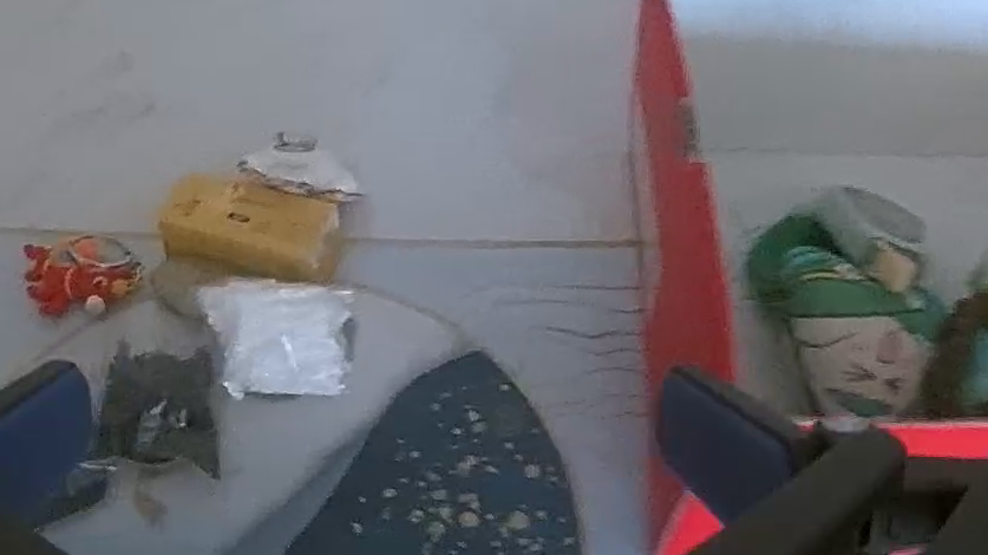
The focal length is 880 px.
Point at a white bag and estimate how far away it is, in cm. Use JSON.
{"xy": [280, 340], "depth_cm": 31.4}
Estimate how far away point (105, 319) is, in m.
0.362
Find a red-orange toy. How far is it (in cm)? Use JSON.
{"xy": [78, 271], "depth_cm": 36.4}
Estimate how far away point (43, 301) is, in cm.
36.4
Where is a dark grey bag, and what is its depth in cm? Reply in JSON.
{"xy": [157, 406], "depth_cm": 30.6}
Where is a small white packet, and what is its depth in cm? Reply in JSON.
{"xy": [298, 170], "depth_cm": 36.5}
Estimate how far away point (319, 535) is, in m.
0.285
